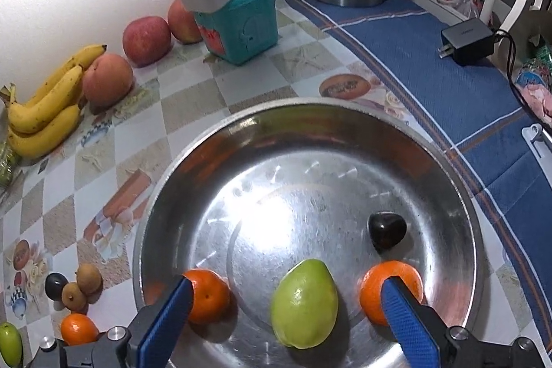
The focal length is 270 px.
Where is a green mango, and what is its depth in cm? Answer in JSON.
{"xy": [303, 310], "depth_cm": 13.6}
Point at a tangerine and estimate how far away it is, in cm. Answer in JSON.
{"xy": [208, 294], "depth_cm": 15.3}
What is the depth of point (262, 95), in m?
0.25
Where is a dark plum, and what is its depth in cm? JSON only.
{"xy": [386, 230], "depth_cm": 16.3}
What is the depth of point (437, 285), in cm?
15.7
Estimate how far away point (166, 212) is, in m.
0.18
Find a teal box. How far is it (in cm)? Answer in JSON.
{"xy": [242, 24], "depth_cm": 22.6}
